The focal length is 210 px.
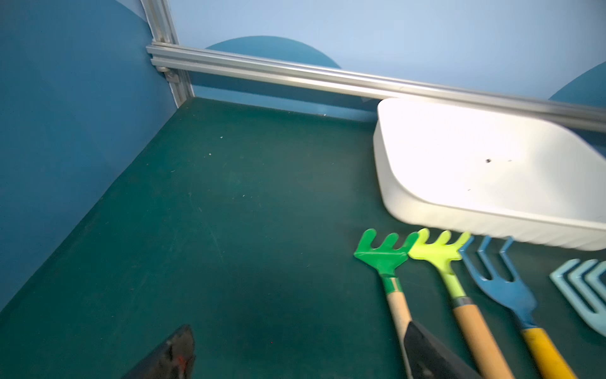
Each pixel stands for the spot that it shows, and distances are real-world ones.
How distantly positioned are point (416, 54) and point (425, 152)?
0.188m

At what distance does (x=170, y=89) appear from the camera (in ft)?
1.542

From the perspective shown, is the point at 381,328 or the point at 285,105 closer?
the point at 381,328

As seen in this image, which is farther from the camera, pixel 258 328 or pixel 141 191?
pixel 141 191

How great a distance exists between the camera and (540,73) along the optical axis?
0.407 metres

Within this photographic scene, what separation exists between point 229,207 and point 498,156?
0.496m

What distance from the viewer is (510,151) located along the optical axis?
0.405m

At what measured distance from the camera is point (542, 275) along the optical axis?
0.887 feet

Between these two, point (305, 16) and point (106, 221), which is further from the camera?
point (305, 16)

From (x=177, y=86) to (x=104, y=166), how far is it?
0.228 meters

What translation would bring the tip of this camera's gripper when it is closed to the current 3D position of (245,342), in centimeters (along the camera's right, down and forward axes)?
(-5.3, 8.0, 10.8)

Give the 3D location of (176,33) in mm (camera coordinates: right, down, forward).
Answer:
(-253, -315, 433)

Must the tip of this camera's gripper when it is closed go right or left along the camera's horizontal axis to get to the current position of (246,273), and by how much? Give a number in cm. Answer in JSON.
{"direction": "left", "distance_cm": 6.2}

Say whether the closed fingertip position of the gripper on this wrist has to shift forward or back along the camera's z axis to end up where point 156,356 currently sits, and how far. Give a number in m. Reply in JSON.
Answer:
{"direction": "back", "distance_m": 0.024}

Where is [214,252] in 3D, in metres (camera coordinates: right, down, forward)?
(-0.102, 0.062, 0.253)

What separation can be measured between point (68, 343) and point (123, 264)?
72mm

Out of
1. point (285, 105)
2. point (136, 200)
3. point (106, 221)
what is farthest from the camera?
point (285, 105)

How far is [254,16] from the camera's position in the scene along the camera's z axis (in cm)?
40.9

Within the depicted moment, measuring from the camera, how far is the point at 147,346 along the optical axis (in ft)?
0.642

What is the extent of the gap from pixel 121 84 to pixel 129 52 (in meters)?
0.059

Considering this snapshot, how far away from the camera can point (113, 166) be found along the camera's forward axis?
350 mm

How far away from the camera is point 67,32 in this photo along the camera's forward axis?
0.904 ft

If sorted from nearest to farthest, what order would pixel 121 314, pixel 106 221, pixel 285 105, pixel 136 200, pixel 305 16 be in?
pixel 121 314
pixel 106 221
pixel 136 200
pixel 305 16
pixel 285 105

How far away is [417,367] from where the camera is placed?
8.2 cm

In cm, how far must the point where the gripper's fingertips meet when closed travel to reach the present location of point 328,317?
14.6

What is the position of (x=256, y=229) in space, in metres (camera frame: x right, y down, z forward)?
(-0.057, 0.039, 0.275)

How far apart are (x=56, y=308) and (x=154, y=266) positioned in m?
0.087
